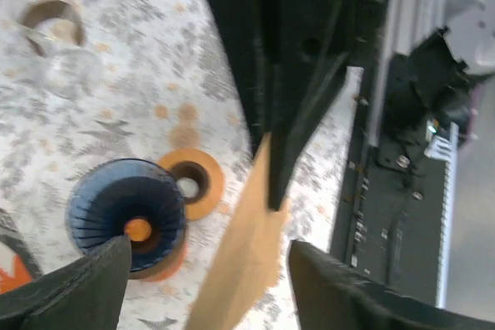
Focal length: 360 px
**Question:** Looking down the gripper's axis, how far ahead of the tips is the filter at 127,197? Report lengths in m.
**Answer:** 0.145 m

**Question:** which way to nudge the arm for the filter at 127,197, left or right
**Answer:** Left

